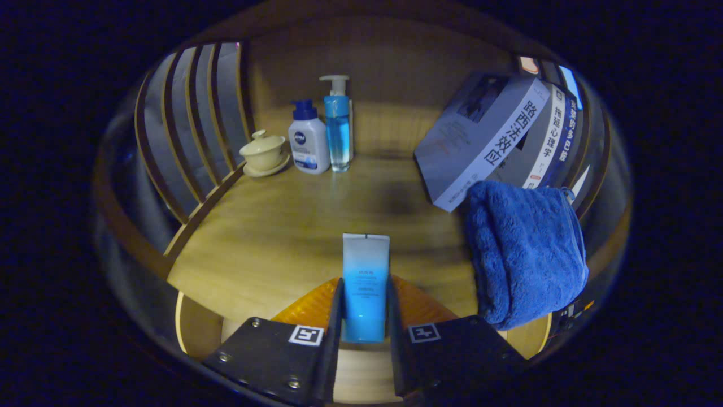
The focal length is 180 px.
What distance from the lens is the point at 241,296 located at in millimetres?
134

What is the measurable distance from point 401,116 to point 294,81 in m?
0.216

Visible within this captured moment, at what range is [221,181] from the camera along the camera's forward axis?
0.791 ft

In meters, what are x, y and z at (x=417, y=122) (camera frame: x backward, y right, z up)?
(-0.296, 0.093, 0.186)

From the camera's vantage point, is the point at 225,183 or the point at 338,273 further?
the point at 225,183

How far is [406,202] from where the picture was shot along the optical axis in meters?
0.243

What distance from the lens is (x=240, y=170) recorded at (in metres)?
0.286

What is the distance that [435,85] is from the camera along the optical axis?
0.755 feet

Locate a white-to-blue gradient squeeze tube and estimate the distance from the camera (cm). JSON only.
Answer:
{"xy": [366, 282], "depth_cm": 13.1}

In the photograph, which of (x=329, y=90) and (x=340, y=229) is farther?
(x=329, y=90)

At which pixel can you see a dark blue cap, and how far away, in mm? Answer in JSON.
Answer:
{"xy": [304, 112], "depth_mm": 213}

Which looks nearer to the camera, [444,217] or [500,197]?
[500,197]

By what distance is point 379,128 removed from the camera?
31.2 cm

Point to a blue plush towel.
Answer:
(525, 254)

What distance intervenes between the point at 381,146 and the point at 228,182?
0.984 ft

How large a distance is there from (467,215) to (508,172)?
11.6cm

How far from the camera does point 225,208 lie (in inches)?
8.92

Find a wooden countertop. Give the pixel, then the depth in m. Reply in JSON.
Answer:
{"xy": [282, 226], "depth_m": 0.208}

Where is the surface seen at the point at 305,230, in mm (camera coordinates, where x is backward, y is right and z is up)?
(-204, -70, -25)

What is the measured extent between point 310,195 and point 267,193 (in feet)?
0.241

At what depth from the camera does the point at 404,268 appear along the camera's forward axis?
0.169m

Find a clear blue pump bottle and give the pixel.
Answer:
[338, 124]
